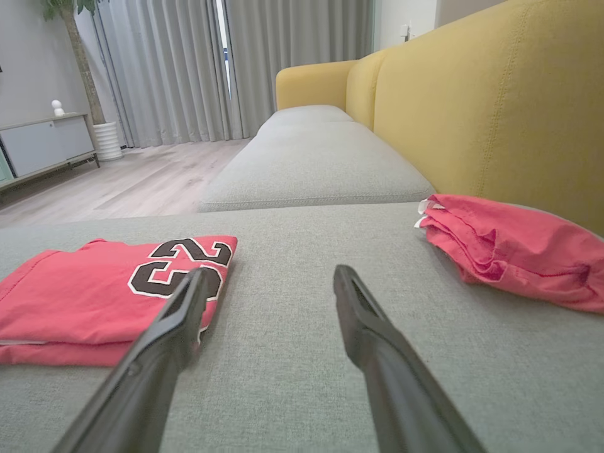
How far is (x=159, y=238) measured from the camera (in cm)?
39.4

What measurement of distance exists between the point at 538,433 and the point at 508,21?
62.8 centimetres

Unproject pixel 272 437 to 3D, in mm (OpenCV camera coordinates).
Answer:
(-17, 126, 174)

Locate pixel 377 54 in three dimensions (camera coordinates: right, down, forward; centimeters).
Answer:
(38.5, -88.4, 170.9)

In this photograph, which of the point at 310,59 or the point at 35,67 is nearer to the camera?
the point at 35,67

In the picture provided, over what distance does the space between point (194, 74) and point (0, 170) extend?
2215mm

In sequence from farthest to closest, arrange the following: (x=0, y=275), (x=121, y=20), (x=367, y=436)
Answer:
1. (x=121, y=20)
2. (x=0, y=275)
3. (x=367, y=436)

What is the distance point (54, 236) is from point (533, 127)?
2.612ft

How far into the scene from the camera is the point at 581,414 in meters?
0.187

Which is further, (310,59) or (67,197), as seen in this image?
(310,59)

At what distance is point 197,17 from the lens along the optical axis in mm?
3213

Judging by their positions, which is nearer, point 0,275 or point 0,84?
point 0,275

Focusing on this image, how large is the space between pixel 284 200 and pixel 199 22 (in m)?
3.442

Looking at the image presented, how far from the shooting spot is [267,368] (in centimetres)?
21.3

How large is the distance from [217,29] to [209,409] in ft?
12.634

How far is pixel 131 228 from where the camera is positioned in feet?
1.463

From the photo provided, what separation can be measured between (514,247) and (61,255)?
425mm

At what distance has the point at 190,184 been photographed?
6.641 ft

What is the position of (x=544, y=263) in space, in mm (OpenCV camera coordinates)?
(197, 30, 268)

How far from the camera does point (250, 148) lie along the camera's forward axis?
111.9 cm

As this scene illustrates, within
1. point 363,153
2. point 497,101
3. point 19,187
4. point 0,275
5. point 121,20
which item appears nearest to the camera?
point 0,275

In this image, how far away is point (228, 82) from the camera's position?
11.358 ft

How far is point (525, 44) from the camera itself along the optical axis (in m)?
0.532
